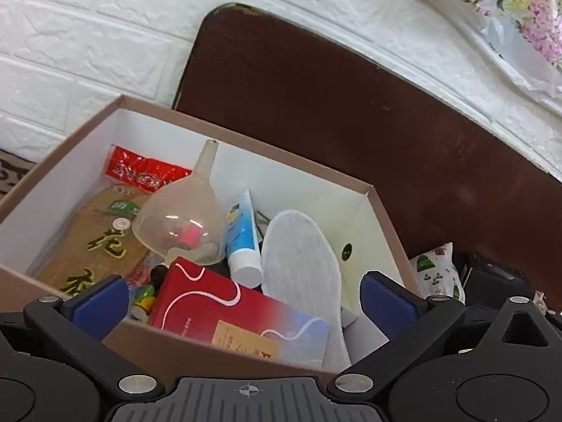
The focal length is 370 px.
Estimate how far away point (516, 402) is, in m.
0.044
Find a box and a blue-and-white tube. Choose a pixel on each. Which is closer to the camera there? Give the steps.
Box: at (0, 244), depth ≈ 18.8 cm
Blue-and-white tube: at (244, 244), depth ≈ 32.7 cm
Depths: 18.8 < 32.7
Closer: box
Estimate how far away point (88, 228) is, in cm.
31.1
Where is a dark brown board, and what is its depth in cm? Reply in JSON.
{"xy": [404, 160], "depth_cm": 40.4}
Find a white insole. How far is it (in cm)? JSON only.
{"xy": [300, 263], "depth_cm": 33.2}
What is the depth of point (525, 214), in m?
0.437
